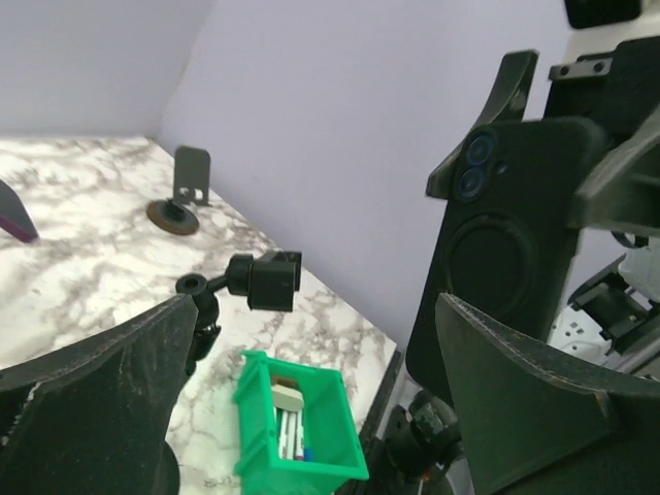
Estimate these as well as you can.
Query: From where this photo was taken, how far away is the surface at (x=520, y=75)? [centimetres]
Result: 25.1 cm or so.
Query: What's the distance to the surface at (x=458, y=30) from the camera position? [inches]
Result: Somewhere near 26.6 in.
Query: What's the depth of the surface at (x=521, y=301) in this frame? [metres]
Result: About 0.183 m.
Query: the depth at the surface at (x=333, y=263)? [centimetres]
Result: The camera is 87.5 cm from the surface at (x=333, y=263).
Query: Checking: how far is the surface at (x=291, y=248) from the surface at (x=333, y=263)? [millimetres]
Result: They're about 102 mm apart.
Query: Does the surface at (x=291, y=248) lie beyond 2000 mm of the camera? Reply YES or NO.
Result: NO
